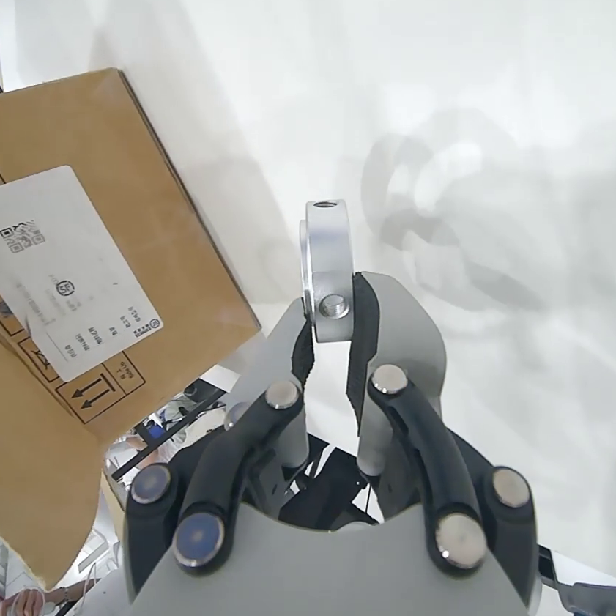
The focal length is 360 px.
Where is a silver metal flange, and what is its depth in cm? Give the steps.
Pixel: (323, 233)
Edge pixels: (323, 201), (331, 341)
Apparent size = √((331 − 323)² + (341 − 201)²) = 140 px
True size ≈ 4.6 cm
Distance = focal length × true size / apparent size = 360 × 4.6 / 140 = 11.8 cm
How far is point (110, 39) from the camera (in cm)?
24.9
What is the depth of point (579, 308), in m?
0.125
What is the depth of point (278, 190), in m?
0.210
